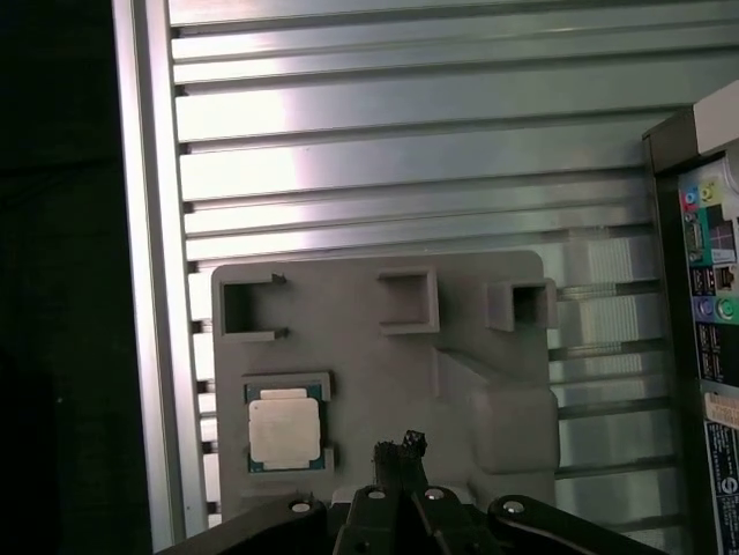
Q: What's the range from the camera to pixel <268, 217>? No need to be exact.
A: Close to 31 centimeters.
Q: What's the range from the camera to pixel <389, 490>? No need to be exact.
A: Close to 11 centimeters.
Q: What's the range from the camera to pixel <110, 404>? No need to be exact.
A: Close to 111 centimeters.
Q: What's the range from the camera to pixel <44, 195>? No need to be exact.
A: Close to 112 centimeters.
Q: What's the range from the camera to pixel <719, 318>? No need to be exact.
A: Close to 27 centimeters.
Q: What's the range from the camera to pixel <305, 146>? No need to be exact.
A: Close to 31 centimeters.
